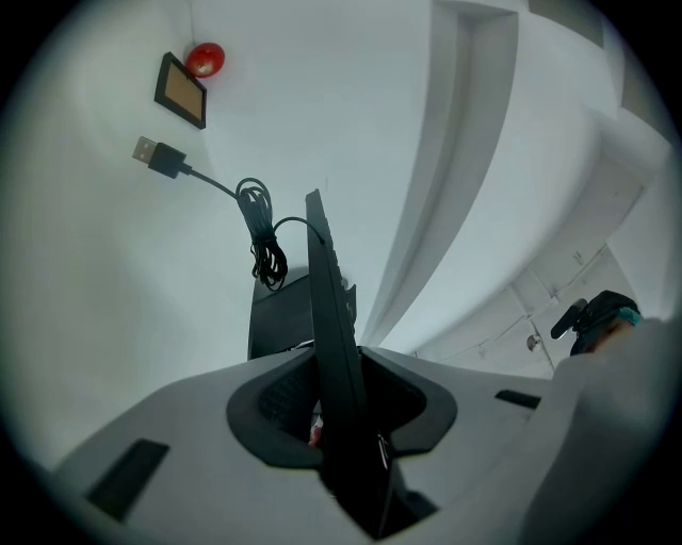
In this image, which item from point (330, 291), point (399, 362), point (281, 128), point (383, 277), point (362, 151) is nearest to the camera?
point (399, 362)

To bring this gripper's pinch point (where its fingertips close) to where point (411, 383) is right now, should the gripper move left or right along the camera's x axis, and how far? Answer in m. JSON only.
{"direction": "right", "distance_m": 0.022}

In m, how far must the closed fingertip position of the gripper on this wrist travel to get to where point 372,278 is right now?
0.614

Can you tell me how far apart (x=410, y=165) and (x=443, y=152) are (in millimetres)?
100

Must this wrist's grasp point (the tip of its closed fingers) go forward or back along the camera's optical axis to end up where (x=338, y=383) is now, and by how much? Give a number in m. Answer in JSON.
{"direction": "back", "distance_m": 0.024}

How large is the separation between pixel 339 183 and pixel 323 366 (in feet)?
1.365

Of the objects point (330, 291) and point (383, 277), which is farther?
point (383, 277)

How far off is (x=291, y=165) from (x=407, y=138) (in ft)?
0.943

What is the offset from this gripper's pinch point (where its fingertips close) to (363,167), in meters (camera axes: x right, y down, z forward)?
(0.048, -0.315, 0.251)

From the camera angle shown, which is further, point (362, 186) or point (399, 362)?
point (362, 186)

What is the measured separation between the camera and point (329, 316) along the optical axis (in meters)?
0.109

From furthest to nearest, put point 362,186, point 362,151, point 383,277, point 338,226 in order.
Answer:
point 383,277
point 338,226
point 362,186
point 362,151

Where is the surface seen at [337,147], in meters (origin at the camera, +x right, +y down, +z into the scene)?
(-0.010, -0.287, 0.318)

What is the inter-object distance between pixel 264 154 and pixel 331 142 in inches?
6.30

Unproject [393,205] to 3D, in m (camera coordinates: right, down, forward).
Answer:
(0.157, -0.198, 0.454)

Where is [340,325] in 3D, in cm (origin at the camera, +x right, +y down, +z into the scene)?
(-0.1, 3.7, 10.6)

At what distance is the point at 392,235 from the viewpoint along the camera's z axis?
1.781 ft

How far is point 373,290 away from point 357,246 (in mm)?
296

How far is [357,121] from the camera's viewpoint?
10.83 inches

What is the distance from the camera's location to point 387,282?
741 millimetres

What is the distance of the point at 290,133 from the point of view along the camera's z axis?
281mm

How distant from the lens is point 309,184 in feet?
1.256

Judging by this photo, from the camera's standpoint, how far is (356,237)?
54.0 centimetres

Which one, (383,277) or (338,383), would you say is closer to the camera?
(338,383)

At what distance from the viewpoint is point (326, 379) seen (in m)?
0.088

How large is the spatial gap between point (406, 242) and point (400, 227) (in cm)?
7.4

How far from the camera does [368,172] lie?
0.373m
